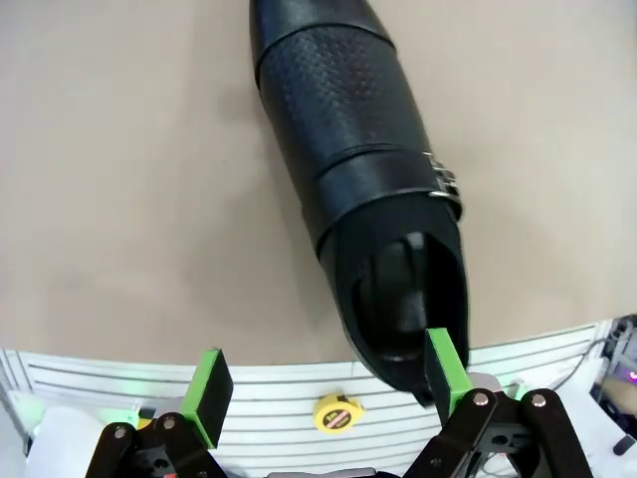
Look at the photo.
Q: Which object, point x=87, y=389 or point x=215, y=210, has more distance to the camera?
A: Point x=87, y=389 lies farther out.
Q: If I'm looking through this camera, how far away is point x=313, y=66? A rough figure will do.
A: Roughly 16 cm.
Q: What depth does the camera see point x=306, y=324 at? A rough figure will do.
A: The camera is 26 cm from point x=306, y=324.
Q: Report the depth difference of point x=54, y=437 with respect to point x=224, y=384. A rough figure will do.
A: The gap is 22 cm.
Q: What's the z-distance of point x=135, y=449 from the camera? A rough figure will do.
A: Its depth is about 9 cm.
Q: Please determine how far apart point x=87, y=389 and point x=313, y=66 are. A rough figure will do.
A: Around 50 cm.
